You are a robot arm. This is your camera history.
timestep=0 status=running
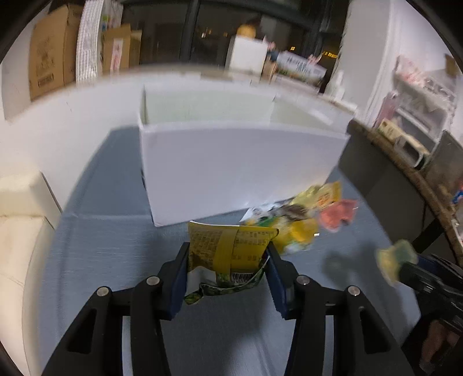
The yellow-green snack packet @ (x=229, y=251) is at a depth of 4.3 inches.
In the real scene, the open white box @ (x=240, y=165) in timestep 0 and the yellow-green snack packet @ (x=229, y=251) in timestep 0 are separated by 3.8 inches, point to point.
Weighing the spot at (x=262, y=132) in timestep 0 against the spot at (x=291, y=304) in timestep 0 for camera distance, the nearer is the spot at (x=291, y=304) in timestep 0.
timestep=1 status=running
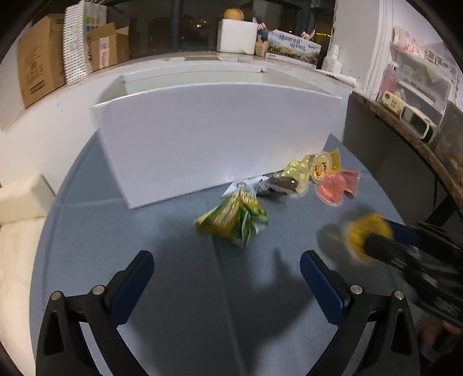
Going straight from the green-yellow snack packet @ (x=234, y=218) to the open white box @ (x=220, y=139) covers 2.9 inches.
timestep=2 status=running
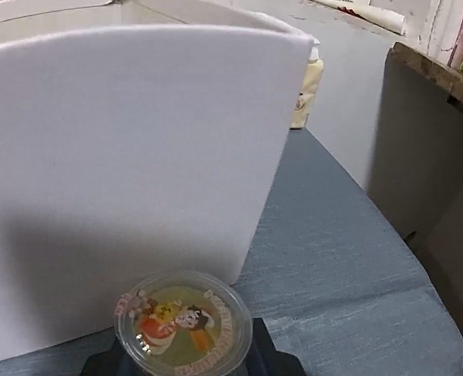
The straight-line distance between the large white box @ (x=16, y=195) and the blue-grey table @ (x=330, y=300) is 6.1 inches.
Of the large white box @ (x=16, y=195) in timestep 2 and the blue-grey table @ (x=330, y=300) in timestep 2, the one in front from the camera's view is the large white box.
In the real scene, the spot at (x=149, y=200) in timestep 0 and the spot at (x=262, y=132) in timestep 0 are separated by 5.0 inches, point to point.
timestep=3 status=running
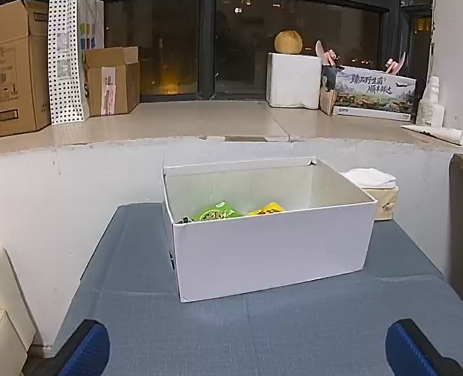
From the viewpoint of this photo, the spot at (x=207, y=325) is 15.2 inches away.
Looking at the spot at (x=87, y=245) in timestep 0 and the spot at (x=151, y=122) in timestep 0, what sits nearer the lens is the spot at (x=87, y=245) in timestep 0.
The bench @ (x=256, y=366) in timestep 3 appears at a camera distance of 12.9 inches.
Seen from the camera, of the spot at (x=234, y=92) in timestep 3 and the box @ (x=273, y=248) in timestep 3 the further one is the spot at (x=234, y=92) in timestep 3.
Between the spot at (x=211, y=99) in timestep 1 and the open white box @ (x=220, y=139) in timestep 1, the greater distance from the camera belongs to the open white box @ (x=220, y=139) in timestep 1.
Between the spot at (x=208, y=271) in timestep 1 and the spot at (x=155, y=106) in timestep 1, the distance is 5.5 inches.
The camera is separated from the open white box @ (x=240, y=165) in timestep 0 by 6.9 inches.
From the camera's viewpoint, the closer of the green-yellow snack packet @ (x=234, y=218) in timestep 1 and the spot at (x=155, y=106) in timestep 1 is the spot at (x=155, y=106) in timestep 1.
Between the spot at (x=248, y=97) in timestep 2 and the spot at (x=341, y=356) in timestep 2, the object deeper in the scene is the spot at (x=341, y=356) in timestep 2.
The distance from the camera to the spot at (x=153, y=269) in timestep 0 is 6.3 inches.
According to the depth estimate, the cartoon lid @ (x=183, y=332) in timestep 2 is 3.9 inches from the camera.
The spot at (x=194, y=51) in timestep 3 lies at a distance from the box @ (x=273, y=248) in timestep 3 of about 37.7 inches.
